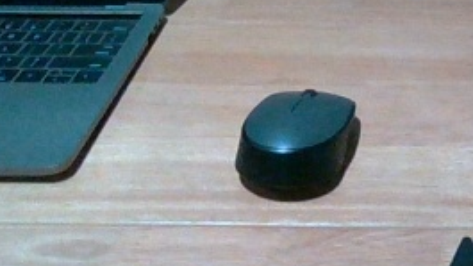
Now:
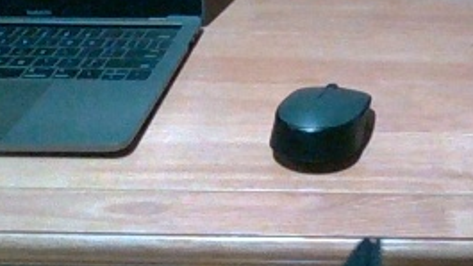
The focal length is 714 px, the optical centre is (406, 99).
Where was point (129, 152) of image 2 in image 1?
[70, 175]
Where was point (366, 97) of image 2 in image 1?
[350, 105]
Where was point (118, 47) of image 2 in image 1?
[67, 42]
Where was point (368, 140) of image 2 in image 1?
[351, 158]
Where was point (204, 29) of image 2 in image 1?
[168, 18]
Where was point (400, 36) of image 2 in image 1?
[390, 26]
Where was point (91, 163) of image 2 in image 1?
[25, 189]
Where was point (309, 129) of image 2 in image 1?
[281, 150]
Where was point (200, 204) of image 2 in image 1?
[151, 242]
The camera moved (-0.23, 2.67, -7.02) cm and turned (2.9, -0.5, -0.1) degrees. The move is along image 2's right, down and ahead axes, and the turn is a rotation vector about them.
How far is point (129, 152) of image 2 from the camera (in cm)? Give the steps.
In image 1: (70, 175)
Lens distortion: small
With the camera's turn undone = (70, 175) rotated by (-2.9, 0.5, 0.1) degrees = (75, 211)
Parallax in y = 211 − 152 = 59 px
Pixels from centre = 211 − 99 = 112 px
Depth = (focal length × move down − pixels from centre × move ahead) ÷ parallax = (714 × 2.67 − 112 × (-7.02)) ÷ 59 = (1906.38 − (-786.24)) ÷ 59 = 2692.62 ÷ 59 = 45.6 cm
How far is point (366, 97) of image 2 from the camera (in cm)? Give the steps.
In image 1: (350, 105)
Lens distortion: small
With the camera's turn undone = (350, 105) rotated by (-2.9, 0.5, 0.1) degrees = (356, 141)
Parallax in y = 141 − 97 = 44 px
Pixels from centre = 141 − 99 = 42 px
Depth = (focal length × move down − pixels from centre × move ahead) ÷ parallax = (714 × 2.67 − 42 × (-7.02)) ÷ 44 = (1906.38 − (-294.84)) ÷ 44 = 2201.22 ÷ 44 = 50.0 cm
